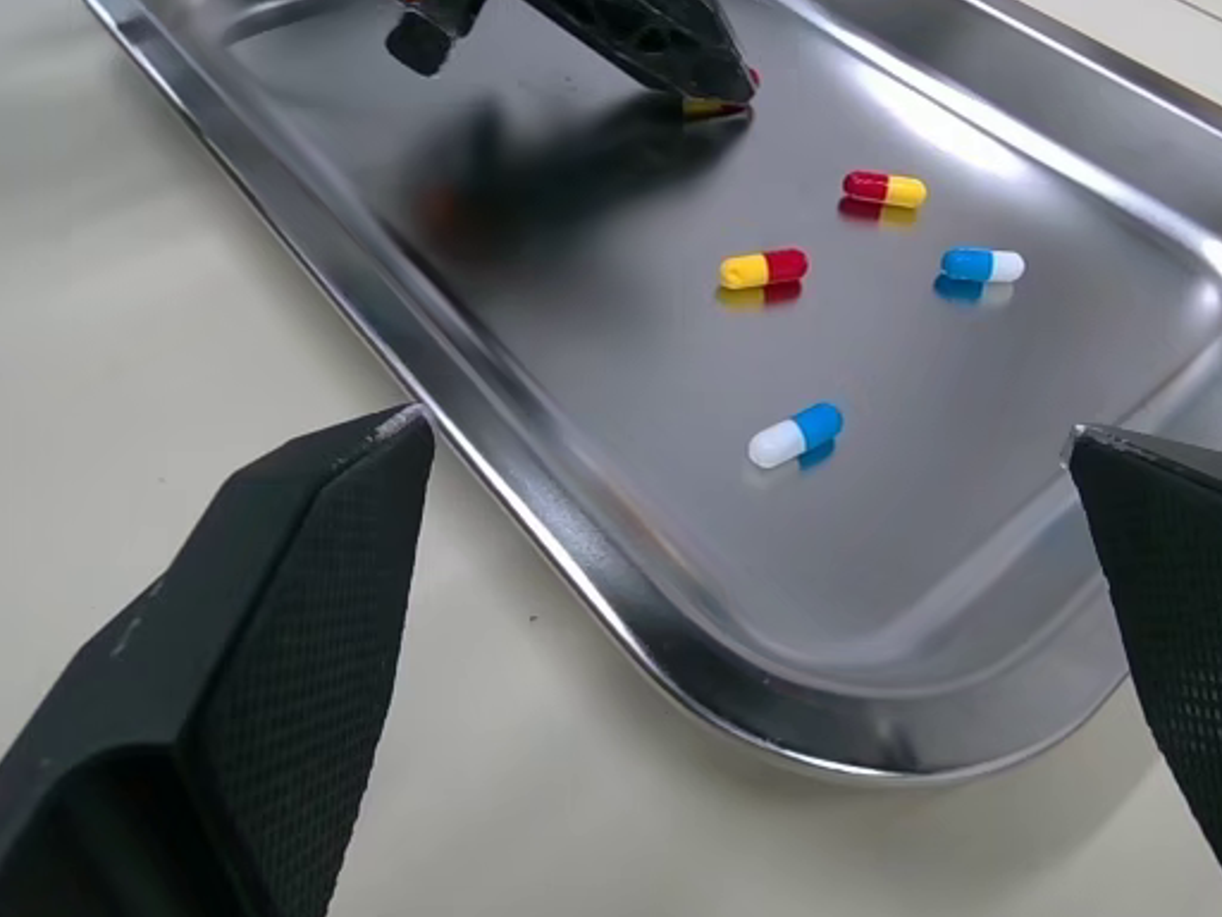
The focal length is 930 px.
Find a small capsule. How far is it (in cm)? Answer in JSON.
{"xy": [812, 428], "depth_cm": 18.1}
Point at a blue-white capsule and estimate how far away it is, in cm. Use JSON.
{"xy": [982, 266], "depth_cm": 21.7}
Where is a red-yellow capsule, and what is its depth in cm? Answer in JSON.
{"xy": [865, 185], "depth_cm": 23.5}
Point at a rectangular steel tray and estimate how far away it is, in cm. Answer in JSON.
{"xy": [886, 612], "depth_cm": 16.1}
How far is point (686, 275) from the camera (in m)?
0.21
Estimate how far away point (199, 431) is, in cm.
17.9
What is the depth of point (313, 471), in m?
0.08
